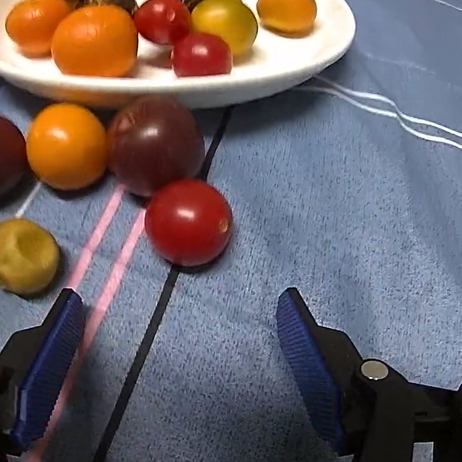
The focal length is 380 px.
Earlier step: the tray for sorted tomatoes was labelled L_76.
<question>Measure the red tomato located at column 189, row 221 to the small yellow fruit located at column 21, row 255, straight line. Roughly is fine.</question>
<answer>Approx. 57 mm.</answer>
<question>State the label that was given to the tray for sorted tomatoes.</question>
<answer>The tray for sorted tomatoes was labelled L_76.</answer>
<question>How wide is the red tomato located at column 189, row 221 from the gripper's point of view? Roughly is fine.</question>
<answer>Approx. 29 mm.</answer>
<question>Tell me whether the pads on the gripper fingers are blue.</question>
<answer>Yes, the gripper fingers have blue pads.</answer>
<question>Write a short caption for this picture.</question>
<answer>A gripper approaches colourful cherry tomatoes on a blue cloth beside a white dish.</answer>
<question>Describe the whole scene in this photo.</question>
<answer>Small round tomatoes in red, orange, dark purplish and yellow-green shades sit on a blue cloth with pink, black and white lines. Behind them is a white dish holding more of the small, colourful produce. Two black gripper fingers with ridged blue pads reach in from the bottom of the view.</answer>
